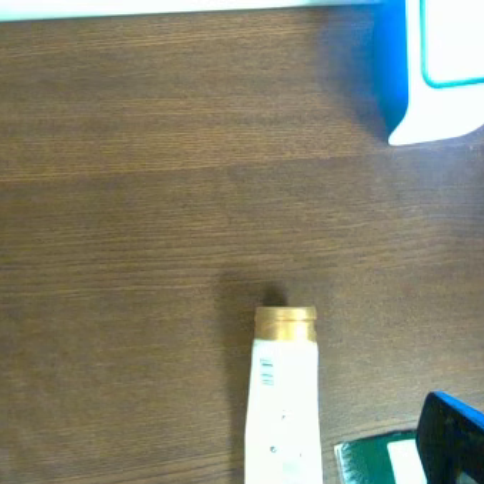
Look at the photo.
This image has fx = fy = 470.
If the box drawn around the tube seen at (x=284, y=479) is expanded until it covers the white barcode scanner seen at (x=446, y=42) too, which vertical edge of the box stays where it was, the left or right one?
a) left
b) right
a)

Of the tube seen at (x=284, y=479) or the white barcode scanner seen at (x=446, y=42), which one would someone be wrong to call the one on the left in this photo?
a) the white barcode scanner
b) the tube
a)

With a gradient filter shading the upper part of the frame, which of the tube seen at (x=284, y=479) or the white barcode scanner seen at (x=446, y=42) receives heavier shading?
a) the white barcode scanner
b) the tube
a)

